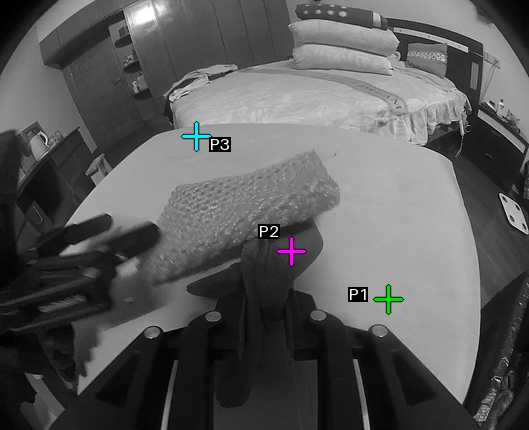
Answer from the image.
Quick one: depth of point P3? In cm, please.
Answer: 31.8cm
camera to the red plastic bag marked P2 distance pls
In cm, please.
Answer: 10.8cm
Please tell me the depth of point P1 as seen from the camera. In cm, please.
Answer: 10.6cm
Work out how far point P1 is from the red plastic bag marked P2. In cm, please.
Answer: 7.2cm
